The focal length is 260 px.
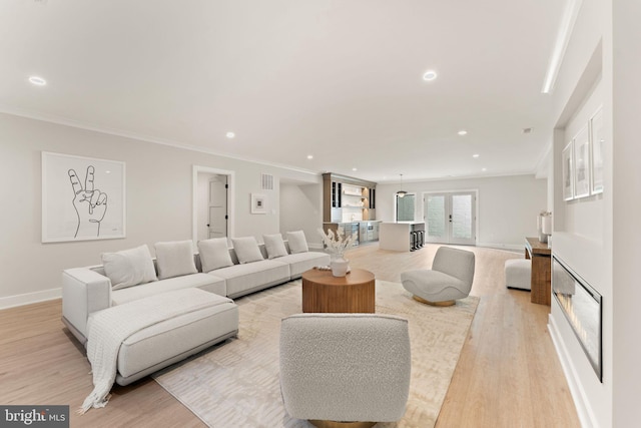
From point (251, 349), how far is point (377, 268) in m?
4.02

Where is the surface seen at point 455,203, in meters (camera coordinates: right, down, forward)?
(5.15, -0.38, 10.03)

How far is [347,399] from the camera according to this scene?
4.43ft

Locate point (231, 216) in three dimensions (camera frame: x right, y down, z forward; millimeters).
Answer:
(-2128, 48, 6293)

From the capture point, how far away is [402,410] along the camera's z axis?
1.39 metres

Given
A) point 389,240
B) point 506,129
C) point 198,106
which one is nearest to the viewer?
point 198,106

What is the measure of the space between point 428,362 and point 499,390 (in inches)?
20.2

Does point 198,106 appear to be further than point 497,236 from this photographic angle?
No

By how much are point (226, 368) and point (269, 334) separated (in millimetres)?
631

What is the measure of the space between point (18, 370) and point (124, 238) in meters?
2.74

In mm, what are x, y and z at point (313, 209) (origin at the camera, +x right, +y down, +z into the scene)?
(-229, -141, 9219)

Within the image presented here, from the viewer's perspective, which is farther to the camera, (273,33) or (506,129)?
(506,129)

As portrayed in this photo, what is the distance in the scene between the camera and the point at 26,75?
264 cm

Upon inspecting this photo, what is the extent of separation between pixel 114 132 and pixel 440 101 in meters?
5.02

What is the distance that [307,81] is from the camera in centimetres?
273

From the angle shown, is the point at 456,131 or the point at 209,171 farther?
the point at 209,171

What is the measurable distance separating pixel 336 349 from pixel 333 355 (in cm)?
4

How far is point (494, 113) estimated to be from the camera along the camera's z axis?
3.60 metres

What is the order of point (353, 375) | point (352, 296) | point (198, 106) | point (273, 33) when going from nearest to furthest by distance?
point (353, 375) < point (273, 33) < point (352, 296) < point (198, 106)

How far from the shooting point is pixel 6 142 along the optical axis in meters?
3.50

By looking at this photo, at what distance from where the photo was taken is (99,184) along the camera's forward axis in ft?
13.9

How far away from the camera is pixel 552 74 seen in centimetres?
253

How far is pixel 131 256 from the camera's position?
3070 mm
